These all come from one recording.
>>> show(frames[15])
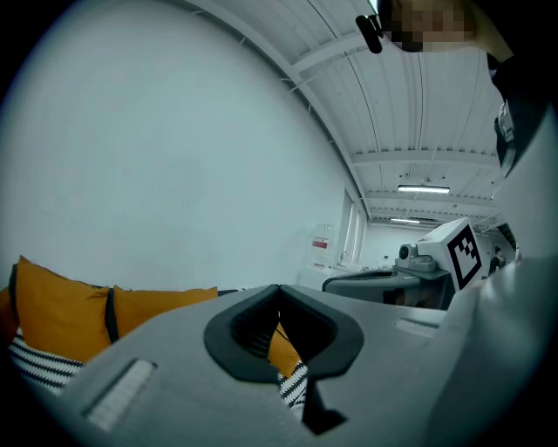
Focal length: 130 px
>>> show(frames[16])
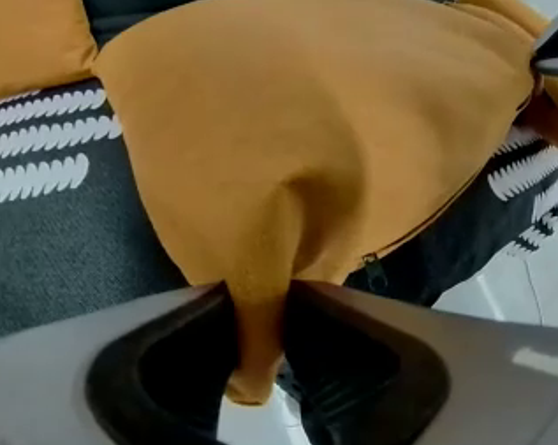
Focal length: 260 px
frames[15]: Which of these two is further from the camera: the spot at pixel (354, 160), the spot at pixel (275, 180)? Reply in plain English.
It's the spot at pixel (354, 160).
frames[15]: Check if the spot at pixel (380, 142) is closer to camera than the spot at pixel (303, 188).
no
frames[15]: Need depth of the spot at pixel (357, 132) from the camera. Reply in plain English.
The depth is 1.63 meters.
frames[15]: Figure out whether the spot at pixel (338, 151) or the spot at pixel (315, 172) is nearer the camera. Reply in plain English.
The spot at pixel (315, 172) is closer to the camera.
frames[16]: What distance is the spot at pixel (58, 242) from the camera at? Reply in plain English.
0.21 meters or so.
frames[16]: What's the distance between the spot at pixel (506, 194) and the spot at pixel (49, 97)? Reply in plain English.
Looks like 0.67 meters.
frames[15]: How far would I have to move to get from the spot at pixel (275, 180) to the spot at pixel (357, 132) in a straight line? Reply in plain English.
About 1.74 meters, straight-line.
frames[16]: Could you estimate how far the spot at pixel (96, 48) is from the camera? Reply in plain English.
About 0.28 meters from the camera.
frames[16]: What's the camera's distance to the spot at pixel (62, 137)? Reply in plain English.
Looks like 0.26 meters.
